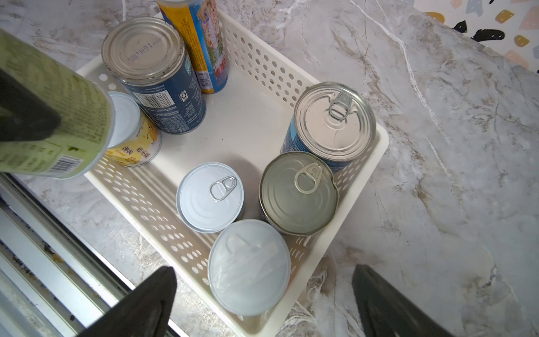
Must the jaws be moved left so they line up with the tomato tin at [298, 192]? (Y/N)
N
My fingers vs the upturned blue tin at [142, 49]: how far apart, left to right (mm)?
Maybe 135 mm to the left.
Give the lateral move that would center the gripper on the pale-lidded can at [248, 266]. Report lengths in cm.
That's 1.6 cm to the left.
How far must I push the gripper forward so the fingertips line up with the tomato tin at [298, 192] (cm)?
Around 8.5 cm forward.
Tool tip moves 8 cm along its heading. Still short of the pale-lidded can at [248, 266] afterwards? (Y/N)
N
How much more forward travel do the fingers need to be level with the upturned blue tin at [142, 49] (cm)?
About 17.3 cm, forward only.
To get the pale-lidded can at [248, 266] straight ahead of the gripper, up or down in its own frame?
The gripper should go down.
